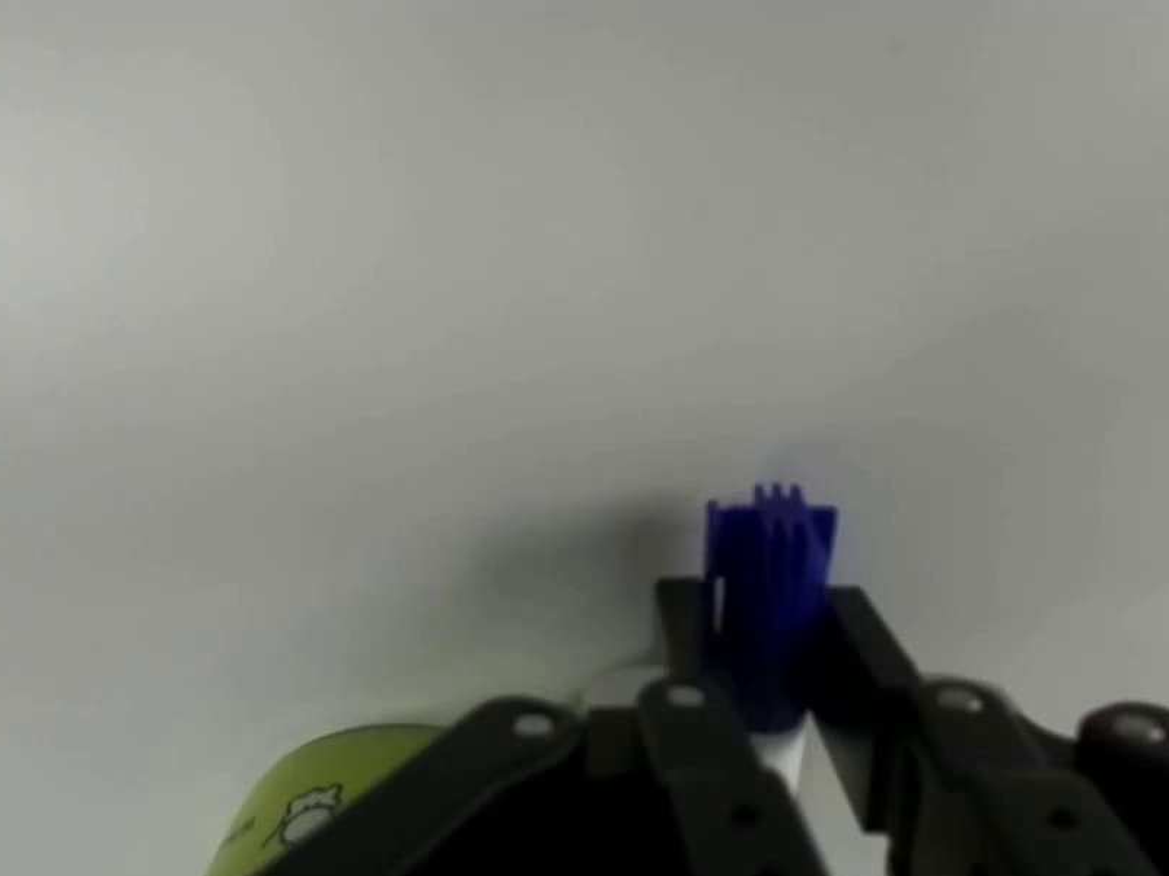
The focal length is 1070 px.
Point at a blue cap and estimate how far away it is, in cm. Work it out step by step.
Position in the image: (765, 537)
Opposite edges: (762, 731), (772, 486)
Span in the image = sqrt((772 - 762)^2 + (731 - 486)^2) = 245 px
Actual span: about 3.8 cm
Depth = focal length * actual span / span in the image = 1070 * 3.8 / 245 = 16.6 cm
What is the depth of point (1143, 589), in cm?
17.9
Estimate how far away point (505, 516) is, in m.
0.18
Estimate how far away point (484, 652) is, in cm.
19.6
